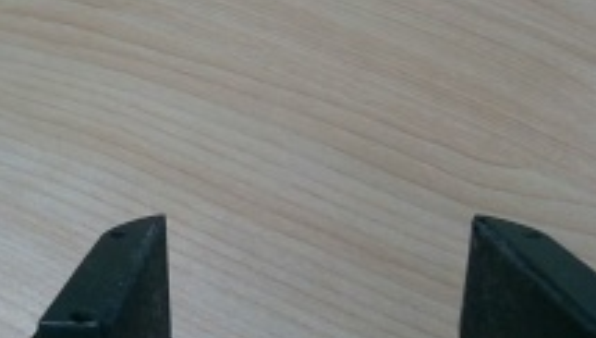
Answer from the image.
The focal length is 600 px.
Pixel (112, 123) sits 19.4 cm from the camera.
Pixel (128, 203) sits 17.4 cm from the camera.
Pixel (494, 170) sits 19.0 cm from the camera.
Pixel (478, 62) sits 22.2 cm from the camera.
Pixel (431, 281) sits 16.3 cm from the camera.
Pixel (115, 23) sits 22.6 cm from the camera.
The direct distance between pixel (347, 45) and pixel (112, 123) works out to 8.9 cm.
